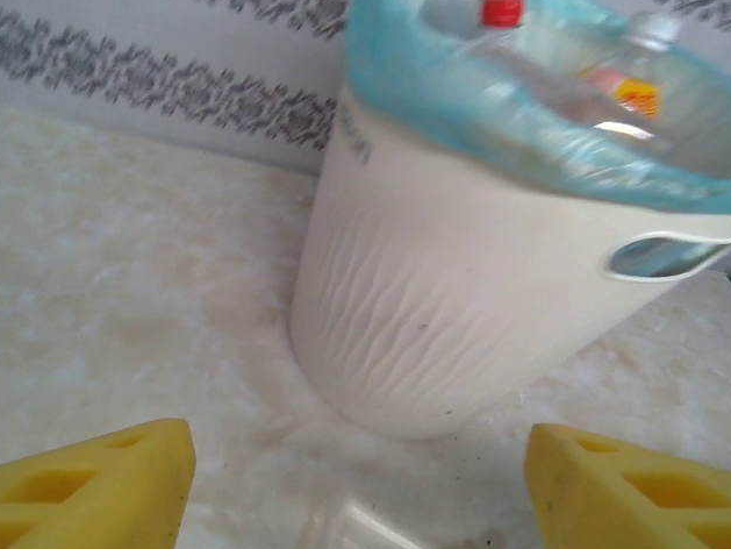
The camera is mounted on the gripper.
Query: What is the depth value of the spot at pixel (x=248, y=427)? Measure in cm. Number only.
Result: 35.8
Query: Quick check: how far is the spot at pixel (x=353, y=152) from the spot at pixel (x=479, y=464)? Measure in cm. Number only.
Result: 30.0
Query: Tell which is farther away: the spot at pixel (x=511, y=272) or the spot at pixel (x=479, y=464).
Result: spot at pixel (x=479, y=464)
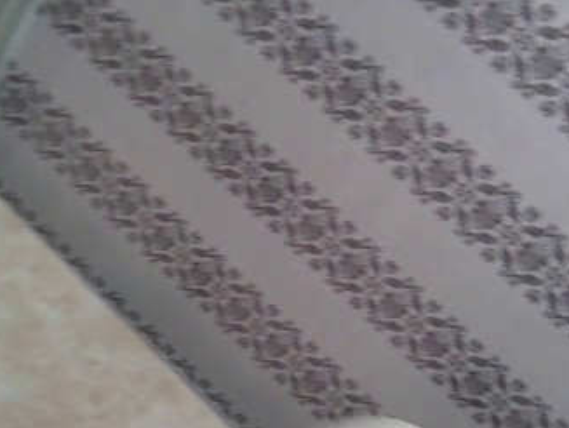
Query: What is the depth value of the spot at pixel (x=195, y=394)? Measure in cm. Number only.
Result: 72.8
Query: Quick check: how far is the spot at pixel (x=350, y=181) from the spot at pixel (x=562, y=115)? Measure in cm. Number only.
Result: 20.6
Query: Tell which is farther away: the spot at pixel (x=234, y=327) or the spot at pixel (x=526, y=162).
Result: spot at pixel (x=234, y=327)
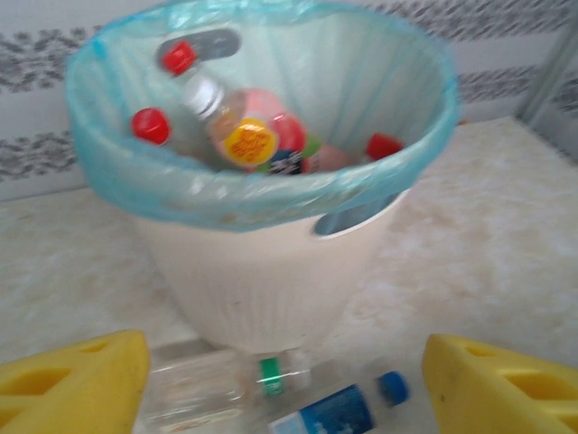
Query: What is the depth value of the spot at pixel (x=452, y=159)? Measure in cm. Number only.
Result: 66.7
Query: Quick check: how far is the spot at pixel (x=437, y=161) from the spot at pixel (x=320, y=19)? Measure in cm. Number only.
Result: 42.1
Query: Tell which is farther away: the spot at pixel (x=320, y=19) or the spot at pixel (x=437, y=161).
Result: spot at pixel (x=437, y=161)
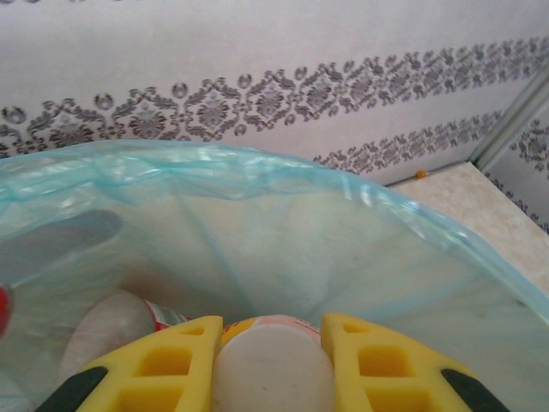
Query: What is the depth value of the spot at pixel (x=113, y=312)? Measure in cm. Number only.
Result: 18.6
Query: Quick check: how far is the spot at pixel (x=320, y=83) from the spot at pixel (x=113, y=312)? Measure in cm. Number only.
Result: 28.5
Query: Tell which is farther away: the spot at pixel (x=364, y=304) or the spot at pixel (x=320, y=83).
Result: spot at pixel (x=320, y=83)
